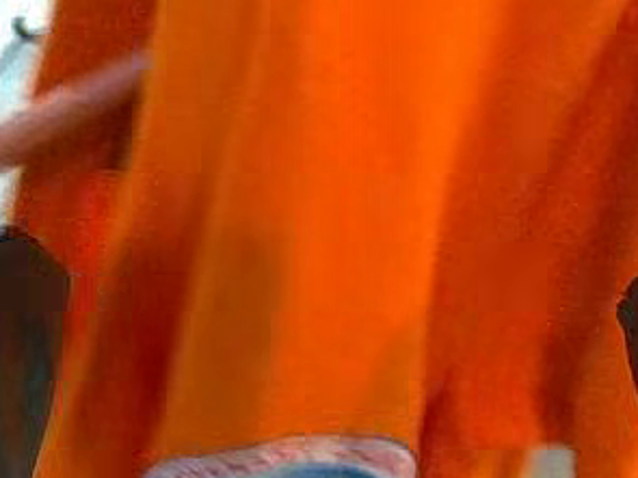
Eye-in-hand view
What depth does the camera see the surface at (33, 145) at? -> 0.155 m
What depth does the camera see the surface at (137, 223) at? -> 0.159 m
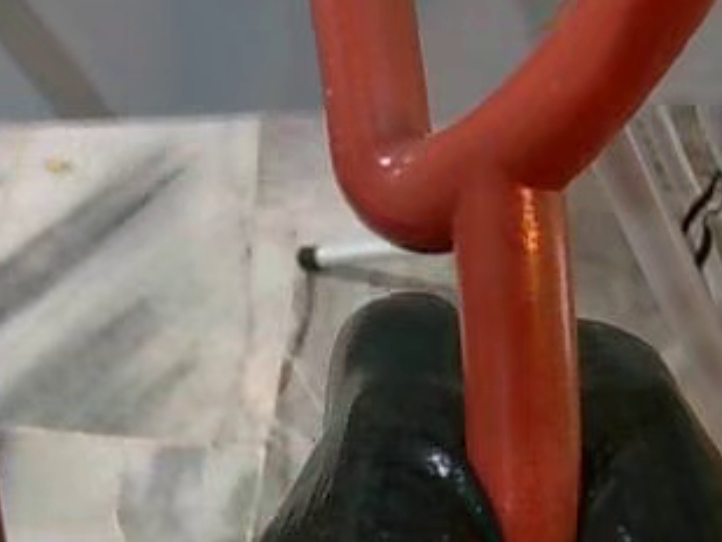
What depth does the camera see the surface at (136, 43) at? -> 0.140 m
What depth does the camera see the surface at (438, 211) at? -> 0.065 m
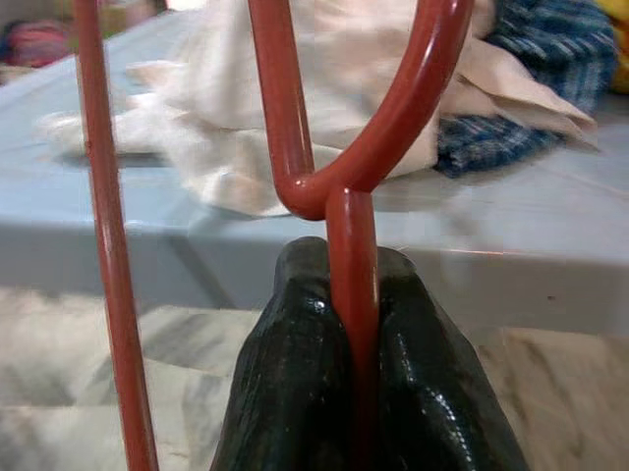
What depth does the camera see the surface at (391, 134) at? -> 0.060 m
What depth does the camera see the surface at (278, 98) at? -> 0.076 m
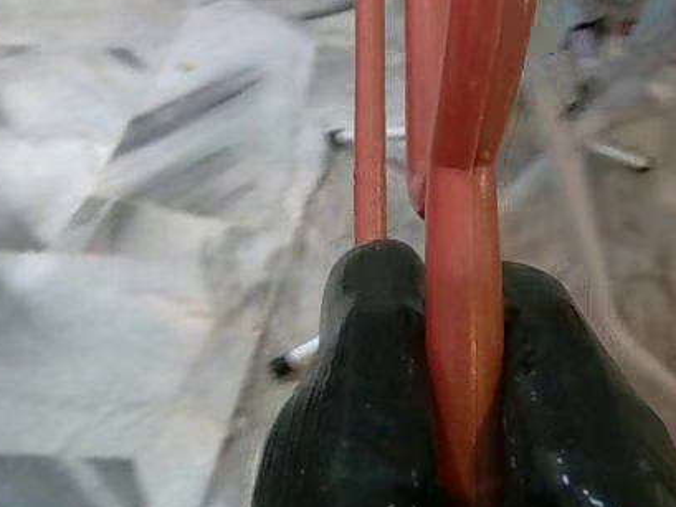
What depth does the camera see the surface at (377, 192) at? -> 0.119 m
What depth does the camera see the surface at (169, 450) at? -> 0.853 m
